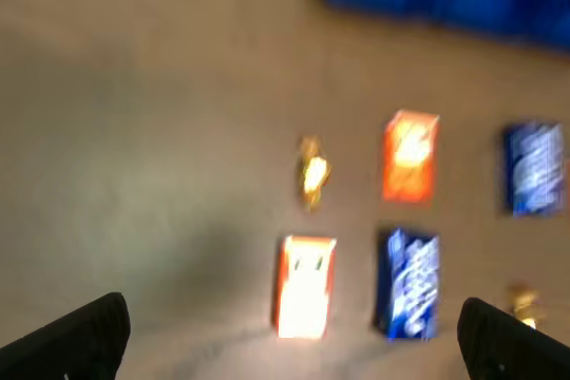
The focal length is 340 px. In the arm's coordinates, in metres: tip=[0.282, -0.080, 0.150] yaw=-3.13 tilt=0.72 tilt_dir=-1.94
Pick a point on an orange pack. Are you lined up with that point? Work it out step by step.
Orange pack: pixel (414, 126)
Going straight down, the gripper lands at: (231, 280)
Offset right in the picture ≈ 0.151 m
Offset up in the picture ≈ 0.132 m
Picture right, in the arm's axes = (cos(yaw), sin(yaw)) = (cos(-3.13), sin(-3.13)) = (-1.000, -0.012)
Picture up, in the arm's axes = (-sin(yaw), cos(yaw)) = (0.012, -1.000)
Move = offset right · picture right + offset up · picture up = 0.151 · (-1.000, -0.012) + 0.132 · (0.012, -1.000) = (-0.149, -0.134) m
New position = tip + move = (0.282, -0.080) + (-0.149, -0.134) = (0.133, -0.214) m
Length of the move = √((-0.149)² + (-0.134)²) = 0.200 m
Lined up (within 0.02 m)? 0.200 ≥ 0.02, so no
